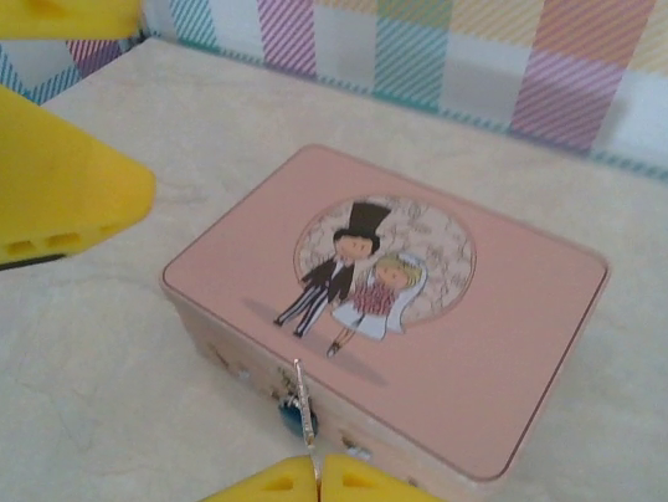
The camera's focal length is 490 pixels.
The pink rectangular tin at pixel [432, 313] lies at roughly 29.0 centimetres from the camera.
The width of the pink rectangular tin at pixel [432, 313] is 23.8 centimetres.
